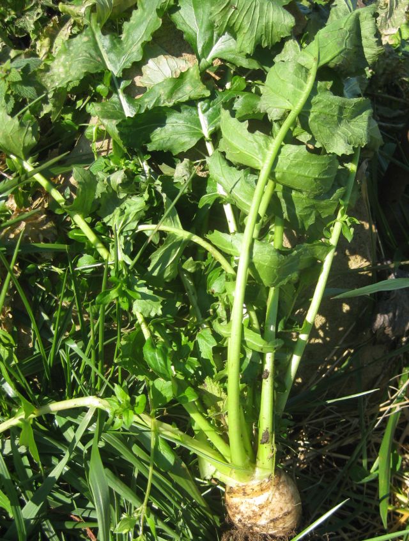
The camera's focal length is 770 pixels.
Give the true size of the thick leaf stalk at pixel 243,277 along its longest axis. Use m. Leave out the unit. 0.378
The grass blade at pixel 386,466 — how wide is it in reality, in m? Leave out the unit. 0.010
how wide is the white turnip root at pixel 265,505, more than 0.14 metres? Nope.
